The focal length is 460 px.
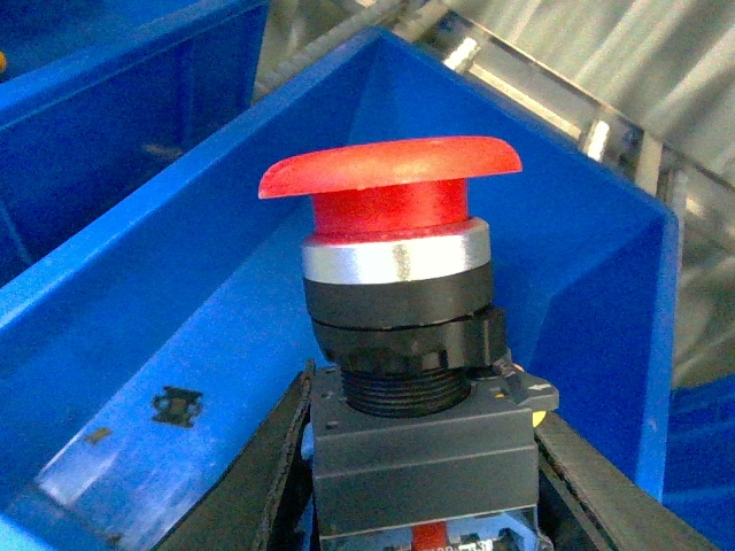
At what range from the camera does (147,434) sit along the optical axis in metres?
0.334

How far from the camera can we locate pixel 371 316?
0.068 meters

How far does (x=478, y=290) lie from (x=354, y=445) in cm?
3.0

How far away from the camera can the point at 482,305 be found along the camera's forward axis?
7.3 cm

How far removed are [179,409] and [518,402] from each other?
335 millimetres

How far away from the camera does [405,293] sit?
6.7 cm

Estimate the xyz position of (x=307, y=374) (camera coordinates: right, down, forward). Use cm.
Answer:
(-1.2, 1.9, 9.0)

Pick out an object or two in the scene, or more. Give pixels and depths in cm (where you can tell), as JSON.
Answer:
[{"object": "box", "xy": [172, 287]}, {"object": "red button", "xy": [393, 207], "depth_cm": 6.7}]

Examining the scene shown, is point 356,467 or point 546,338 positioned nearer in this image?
point 356,467

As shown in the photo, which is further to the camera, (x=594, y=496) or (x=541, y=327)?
(x=541, y=327)

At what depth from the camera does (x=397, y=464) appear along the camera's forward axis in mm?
67

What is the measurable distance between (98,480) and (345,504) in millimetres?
322

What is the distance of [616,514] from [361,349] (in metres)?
0.041

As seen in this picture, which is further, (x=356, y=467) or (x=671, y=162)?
(x=671, y=162)

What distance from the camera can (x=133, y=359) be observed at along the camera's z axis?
34.0 cm

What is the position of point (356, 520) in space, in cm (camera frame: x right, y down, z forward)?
(-0.2, 3.5, 6.6)

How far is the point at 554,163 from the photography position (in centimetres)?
46.2

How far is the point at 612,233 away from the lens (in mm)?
478
